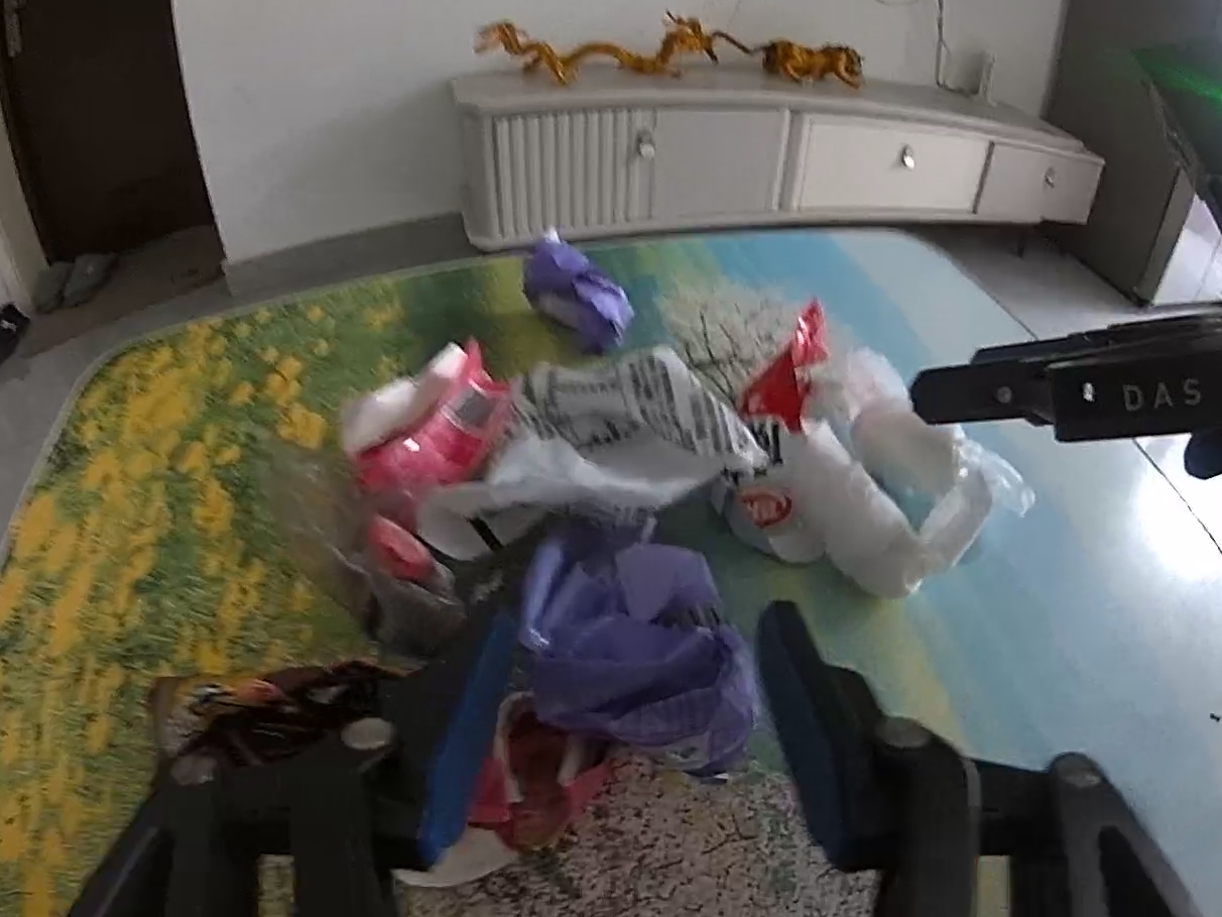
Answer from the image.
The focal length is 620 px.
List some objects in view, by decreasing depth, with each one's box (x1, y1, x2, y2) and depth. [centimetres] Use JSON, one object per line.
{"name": "golden dragon figurine", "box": [475, 12, 863, 88], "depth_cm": 111.1}
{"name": "white tv cabinet", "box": [453, 66, 1103, 248], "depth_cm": 102.6}
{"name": "purple crumpled wrapper", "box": [523, 232, 633, 353], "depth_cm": 27.5}
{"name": "red plastic wrapper", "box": [737, 300, 829, 433], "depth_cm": 21.6}
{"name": "pink plastic package", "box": [352, 340, 512, 530], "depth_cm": 21.2}
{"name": "white plastic bag", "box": [787, 348, 1034, 598], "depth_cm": 18.9}
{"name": "red plastic wrapper", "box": [367, 514, 452, 596], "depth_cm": 13.3}
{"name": "purple crumpled wrapper", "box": [522, 525, 758, 777], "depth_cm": 12.4}
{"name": "red plastic wrapper", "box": [469, 695, 611, 852], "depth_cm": 12.1}

